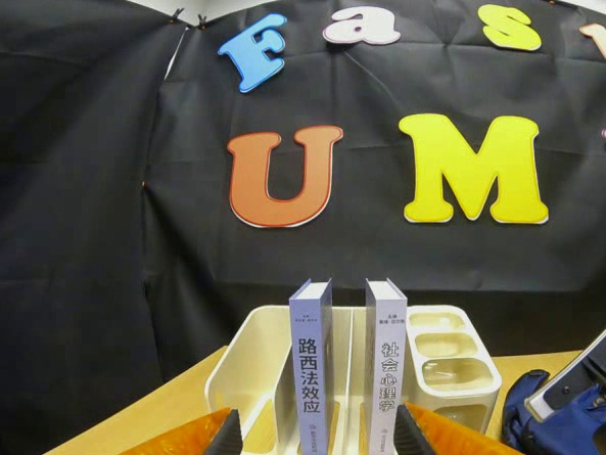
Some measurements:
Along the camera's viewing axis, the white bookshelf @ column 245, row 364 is four hundred nine millimetres out.
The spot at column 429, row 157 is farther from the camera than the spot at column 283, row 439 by three hundred seventy-five millimetres.
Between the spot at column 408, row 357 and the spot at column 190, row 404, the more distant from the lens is the spot at column 190, row 404.
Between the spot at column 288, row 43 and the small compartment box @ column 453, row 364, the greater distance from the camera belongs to the spot at column 288, row 43.
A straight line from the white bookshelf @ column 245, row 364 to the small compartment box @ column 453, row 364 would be two hundred seventy-eight millimetres long.
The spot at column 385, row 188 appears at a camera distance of seven hundred ten millimetres.
